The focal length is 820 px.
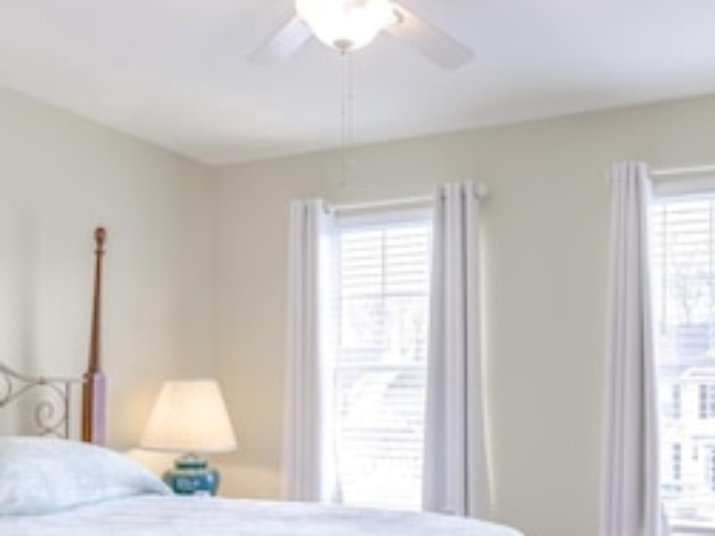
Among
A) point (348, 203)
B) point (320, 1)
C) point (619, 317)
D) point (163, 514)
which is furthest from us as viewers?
point (348, 203)

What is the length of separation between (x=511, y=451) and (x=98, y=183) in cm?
249

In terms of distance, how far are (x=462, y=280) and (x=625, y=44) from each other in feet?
4.38

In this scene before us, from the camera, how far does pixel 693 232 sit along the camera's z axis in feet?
12.1

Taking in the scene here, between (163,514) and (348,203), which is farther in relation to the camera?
(348,203)

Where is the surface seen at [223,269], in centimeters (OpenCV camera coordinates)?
(-77, 4, 506)

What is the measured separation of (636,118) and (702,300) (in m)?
0.92

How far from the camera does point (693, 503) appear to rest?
3514mm

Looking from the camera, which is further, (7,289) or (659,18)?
(7,289)

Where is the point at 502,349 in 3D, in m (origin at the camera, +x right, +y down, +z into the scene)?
(0.74, 0.42, 4.05)

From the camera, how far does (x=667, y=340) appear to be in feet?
12.1

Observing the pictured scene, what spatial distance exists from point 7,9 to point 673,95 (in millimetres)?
2724

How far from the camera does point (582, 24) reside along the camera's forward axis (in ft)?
10.3

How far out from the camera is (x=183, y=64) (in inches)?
146

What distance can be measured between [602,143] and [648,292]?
776mm

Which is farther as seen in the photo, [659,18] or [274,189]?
[274,189]

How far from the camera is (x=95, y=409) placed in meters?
4.07

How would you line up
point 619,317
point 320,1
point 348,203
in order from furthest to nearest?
point 348,203 → point 619,317 → point 320,1

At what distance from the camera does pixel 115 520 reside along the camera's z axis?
288 cm

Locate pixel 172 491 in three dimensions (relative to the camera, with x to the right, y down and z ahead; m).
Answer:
(-0.83, 1.04, 3.76)

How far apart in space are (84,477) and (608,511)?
225 centimetres

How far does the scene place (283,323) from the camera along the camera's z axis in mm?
4782

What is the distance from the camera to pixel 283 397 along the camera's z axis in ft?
15.4
